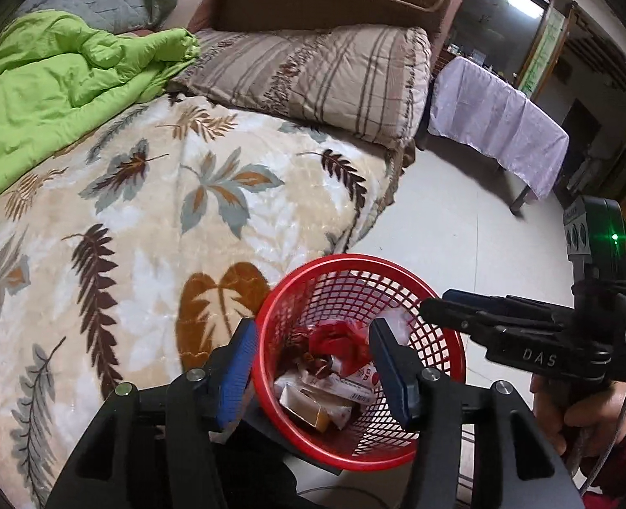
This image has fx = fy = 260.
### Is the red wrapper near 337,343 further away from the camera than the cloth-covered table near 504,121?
no

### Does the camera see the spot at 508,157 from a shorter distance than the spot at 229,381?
no

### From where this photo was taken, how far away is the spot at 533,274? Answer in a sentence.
The range from the camera to the spot at 533,274 is 106.2 centimetres.

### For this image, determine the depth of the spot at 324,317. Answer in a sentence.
The spot at 324,317 lies at roughly 31.5 centimetres from the camera.

